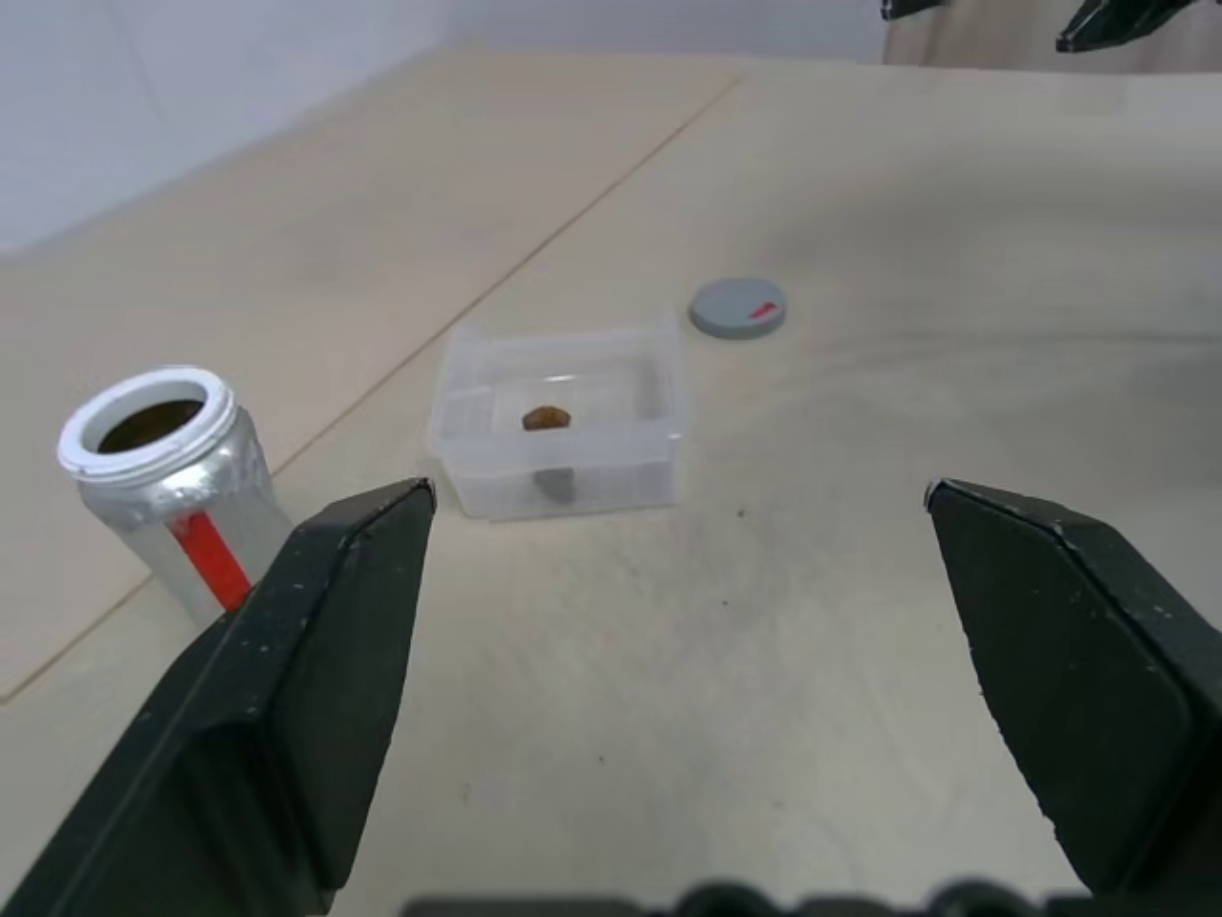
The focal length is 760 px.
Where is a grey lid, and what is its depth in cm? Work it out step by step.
Pixel: (739, 310)
Endpoints: (688, 308), (785, 308)
Size in pixels = 785 − 688 = 97 px
True size ≈ 4.8 cm
Depth = focal length × true size ÷ size in pixels = 760 × 4.8 ÷ 97 = 37.6 cm
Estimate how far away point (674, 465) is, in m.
0.29
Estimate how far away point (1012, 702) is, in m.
0.08
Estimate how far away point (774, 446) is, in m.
0.31
